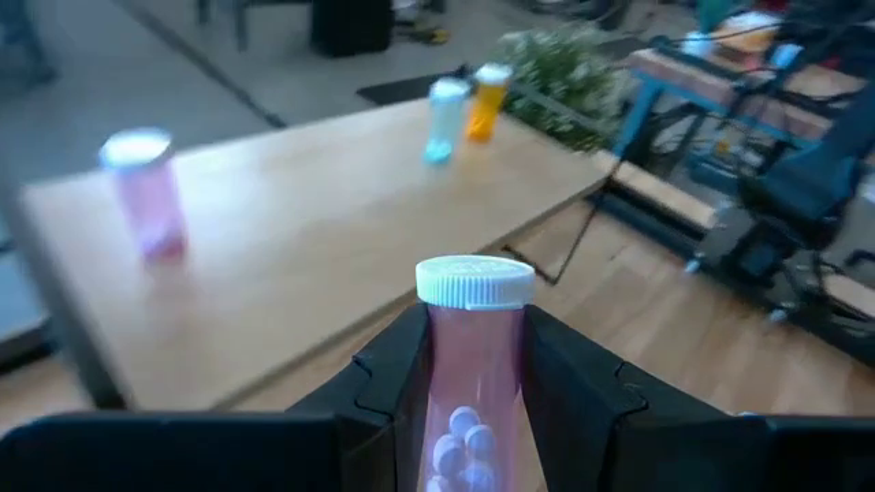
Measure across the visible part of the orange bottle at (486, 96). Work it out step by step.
Actual size ≈ 6.8 cm
Edges: (475, 139), (496, 64)
Size in the image = √((496 - 475)² + (139 - 64)²) = 78 px
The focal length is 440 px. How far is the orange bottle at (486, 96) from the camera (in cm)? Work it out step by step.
Depth = focal length · actual size / size in the image = 440 · 6.8 / 78 = 38.4 cm
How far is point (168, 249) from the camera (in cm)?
23.9
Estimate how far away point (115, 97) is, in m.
2.249
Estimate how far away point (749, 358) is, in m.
0.483
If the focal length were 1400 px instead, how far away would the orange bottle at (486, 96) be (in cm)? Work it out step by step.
Depth = focal length · actual size / size in the image = 1400 · 6.8 / 78 = 122.1 cm
